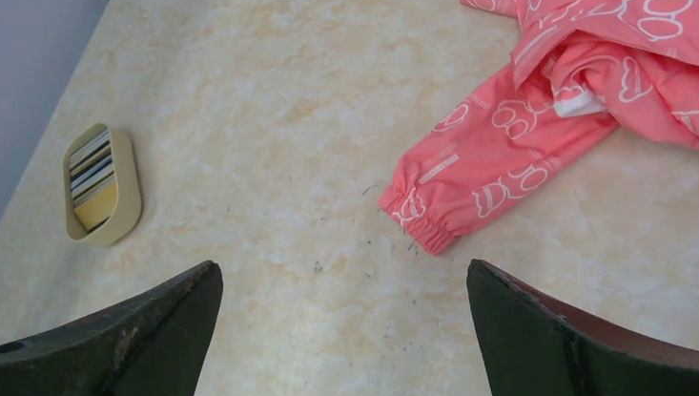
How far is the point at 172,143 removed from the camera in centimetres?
60.3

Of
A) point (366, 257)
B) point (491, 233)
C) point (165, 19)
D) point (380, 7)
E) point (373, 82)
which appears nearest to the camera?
point (491, 233)

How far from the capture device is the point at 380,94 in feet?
1.57

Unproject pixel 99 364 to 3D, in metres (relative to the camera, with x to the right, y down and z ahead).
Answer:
(-0.046, 0.031, 0.075)

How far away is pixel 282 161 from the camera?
1.655 ft

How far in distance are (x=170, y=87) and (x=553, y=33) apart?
1.838ft

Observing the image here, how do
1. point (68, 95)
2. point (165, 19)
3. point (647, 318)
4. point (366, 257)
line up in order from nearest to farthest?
point (647, 318)
point (366, 257)
point (165, 19)
point (68, 95)

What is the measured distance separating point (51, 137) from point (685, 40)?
90.0 cm

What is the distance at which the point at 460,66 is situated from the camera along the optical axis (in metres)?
0.45

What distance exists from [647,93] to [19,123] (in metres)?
0.95

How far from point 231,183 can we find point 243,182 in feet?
0.06

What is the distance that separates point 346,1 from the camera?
1.829 ft

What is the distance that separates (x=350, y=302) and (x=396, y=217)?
0.343 ft

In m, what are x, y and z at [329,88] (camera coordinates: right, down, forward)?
(-0.025, -0.135, 0.515)

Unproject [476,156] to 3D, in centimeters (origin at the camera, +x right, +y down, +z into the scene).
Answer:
(11.2, -3.6, 36.2)

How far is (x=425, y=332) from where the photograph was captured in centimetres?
36.6

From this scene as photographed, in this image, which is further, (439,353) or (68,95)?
(68,95)

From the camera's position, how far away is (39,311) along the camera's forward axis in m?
0.60

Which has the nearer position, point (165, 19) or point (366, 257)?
point (366, 257)

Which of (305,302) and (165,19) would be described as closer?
(305,302)

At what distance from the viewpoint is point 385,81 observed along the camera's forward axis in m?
0.48

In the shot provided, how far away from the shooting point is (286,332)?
0.42 metres

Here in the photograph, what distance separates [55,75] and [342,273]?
0.75m
